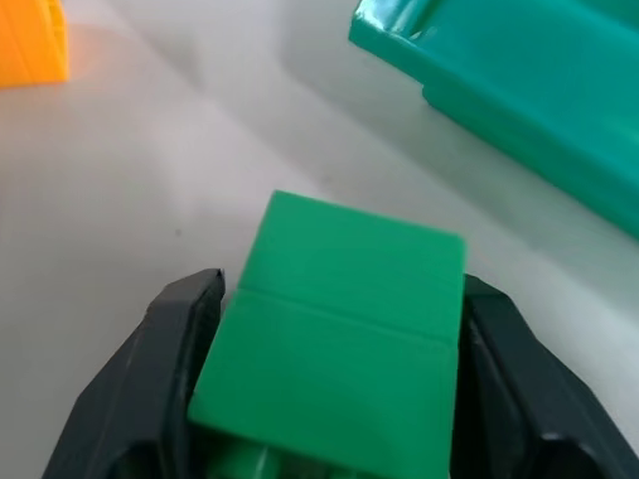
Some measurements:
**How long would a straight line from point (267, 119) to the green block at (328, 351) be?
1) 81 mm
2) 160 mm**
1

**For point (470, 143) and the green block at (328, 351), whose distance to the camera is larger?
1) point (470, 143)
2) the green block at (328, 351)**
1

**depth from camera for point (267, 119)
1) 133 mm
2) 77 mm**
1

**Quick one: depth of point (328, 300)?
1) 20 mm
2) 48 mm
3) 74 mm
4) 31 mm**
3

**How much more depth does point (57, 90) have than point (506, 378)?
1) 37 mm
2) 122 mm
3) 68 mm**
3

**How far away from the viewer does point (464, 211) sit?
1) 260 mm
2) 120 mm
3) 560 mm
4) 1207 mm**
2

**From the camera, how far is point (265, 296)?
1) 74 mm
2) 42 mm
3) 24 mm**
1

